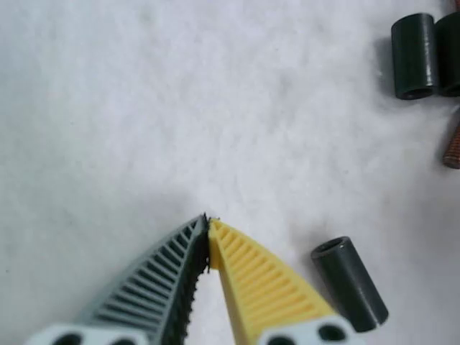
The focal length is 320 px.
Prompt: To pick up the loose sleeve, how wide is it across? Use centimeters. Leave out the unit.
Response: 1.7

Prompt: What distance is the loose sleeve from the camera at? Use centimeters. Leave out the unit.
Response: 12.8

